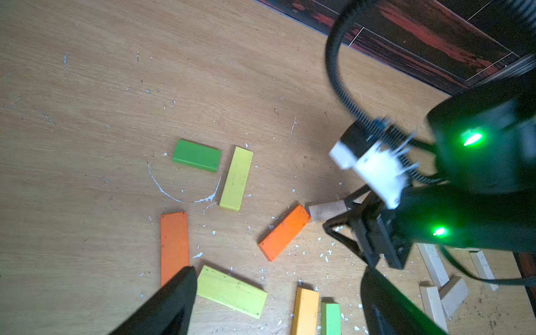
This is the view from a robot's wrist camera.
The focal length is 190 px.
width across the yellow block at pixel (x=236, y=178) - 0.030 m
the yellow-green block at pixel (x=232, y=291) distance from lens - 0.229 m
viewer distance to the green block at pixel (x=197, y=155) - 0.266 m
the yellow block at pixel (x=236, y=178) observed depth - 0.277 m
